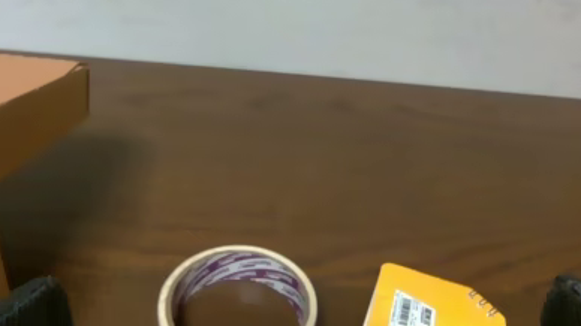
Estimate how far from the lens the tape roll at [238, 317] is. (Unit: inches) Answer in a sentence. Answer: I'd say 11.8 in.
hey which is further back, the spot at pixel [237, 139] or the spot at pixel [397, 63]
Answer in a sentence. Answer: My answer is the spot at pixel [397, 63].
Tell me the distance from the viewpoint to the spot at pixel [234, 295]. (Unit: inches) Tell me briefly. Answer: 12.4 in from the camera.
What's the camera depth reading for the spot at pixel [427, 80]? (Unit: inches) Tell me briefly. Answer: Approximately 24.8 in.
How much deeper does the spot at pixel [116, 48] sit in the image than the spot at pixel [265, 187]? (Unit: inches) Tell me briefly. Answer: Something like 7.4 in.
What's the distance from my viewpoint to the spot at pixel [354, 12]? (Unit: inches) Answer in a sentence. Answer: It's about 22.8 in away.
